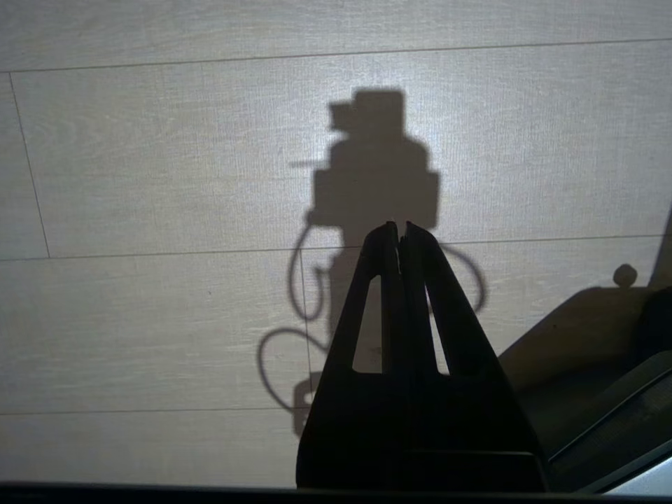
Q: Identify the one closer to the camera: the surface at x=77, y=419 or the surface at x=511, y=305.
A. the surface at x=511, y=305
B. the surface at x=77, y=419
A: A
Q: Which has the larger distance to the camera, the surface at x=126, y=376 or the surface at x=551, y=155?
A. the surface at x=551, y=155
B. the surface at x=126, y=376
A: B
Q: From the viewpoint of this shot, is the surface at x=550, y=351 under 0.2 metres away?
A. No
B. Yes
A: A
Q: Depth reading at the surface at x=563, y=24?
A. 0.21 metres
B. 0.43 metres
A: B
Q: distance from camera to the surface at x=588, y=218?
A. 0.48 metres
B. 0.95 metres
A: A
